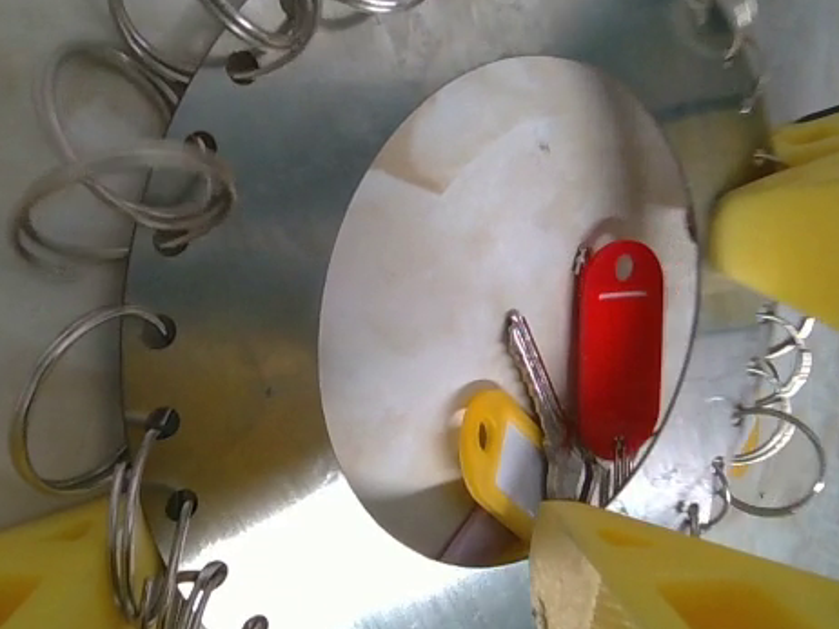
1. Is the yellow tag at pixel (500, 459) right of the gripper or left of it?
Right
2. Report the distance the red tag at pixel (616, 340) lies ahead of the fingertips along the gripper's heading. Report lengths in centimetres.
About 6.1 cm
3. Teleop check — nudging the hand 5.7 cm forward, would it still be short of the yellow tag at pixel (500, 459)? Answer yes or no.
No
4. What lateral offset do the fingertips have to make up to be aligned with the red tag at pixel (616, 340) in centimetres?
Right: 5.7 cm
